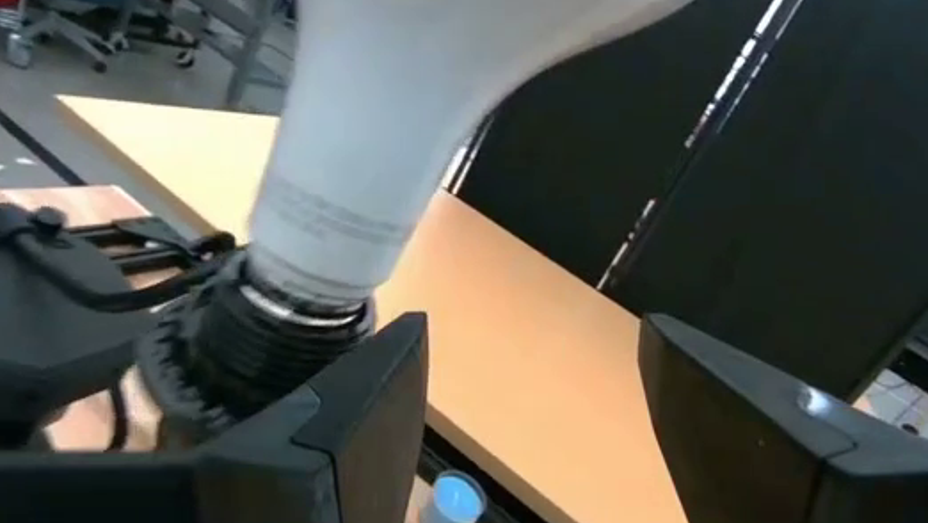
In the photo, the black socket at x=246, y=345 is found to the left of the gripper.
